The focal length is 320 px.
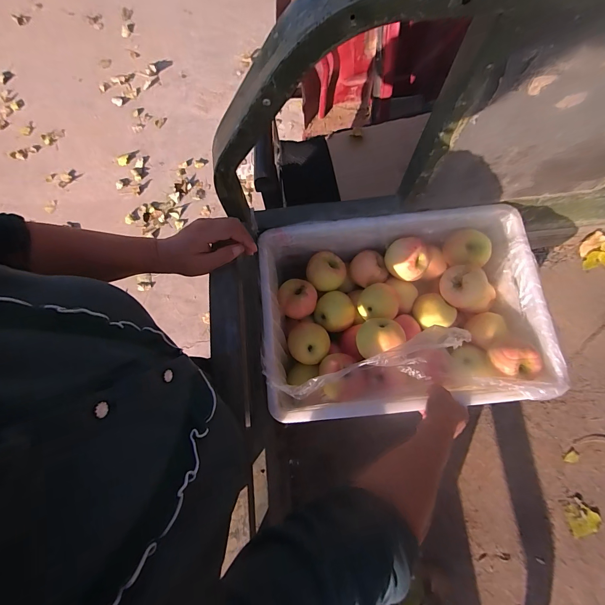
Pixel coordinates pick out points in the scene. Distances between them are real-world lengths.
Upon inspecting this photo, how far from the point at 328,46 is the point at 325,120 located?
4.077 ft

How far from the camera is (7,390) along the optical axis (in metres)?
0.193

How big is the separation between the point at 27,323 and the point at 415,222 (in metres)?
0.582

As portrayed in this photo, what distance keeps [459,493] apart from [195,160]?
1.736 metres

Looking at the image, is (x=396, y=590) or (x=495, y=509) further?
(x=495, y=509)

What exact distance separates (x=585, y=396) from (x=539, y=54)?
80.6 centimetres

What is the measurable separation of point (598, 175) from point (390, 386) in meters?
0.504

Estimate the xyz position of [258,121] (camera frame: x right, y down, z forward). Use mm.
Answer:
(-48, -196, 347)

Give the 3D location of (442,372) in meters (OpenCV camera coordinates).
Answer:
(0.236, 0.117, 0.538)

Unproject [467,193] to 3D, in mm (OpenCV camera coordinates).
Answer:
(289, -191, 564)

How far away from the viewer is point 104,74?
5.947 feet

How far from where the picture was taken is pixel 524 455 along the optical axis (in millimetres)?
754

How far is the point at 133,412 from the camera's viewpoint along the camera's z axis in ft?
0.794

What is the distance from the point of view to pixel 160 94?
178.6 cm

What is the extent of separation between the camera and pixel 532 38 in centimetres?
29.3

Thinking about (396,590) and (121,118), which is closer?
(396,590)

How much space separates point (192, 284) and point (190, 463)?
1.332 metres

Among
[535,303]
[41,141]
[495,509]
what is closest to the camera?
[535,303]

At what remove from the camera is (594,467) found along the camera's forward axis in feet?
2.406

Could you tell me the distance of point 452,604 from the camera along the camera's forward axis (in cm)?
70.3

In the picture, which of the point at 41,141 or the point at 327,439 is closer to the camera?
the point at 327,439

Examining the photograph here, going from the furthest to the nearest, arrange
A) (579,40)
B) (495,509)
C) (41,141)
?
(41,141)
(495,509)
(579,40)

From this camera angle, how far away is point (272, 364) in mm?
530
